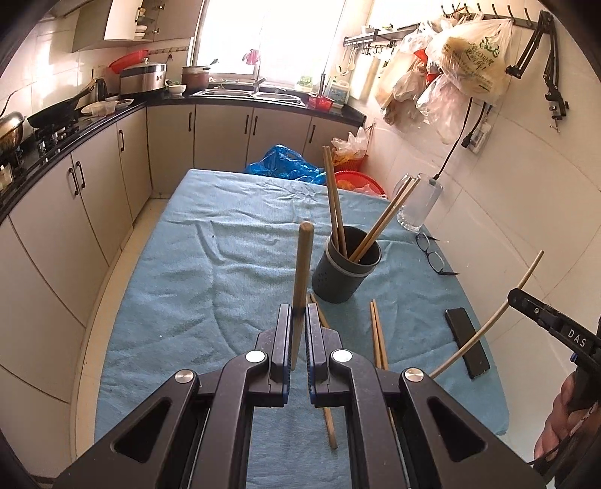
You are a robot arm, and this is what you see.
| less depth (the spot at 191,279 vs the spot at 184,114) | the spot at 191,279 |
| less depth (the spot at 496,217 vs the spot at 315,139) | the spot at 496,217 |
| less depth (the spot at 252,245 vs the spot at 217,129) | the spot at 252,245 |
| sensor-to-spot at 275,294 distance | 0.351 metres |
| 3D dist the spot at 184,114 to the spot at 496,217 | 1.622 metres |
| dist the spot at 275,294 to the spot at 315,139 | 1.307 metres |
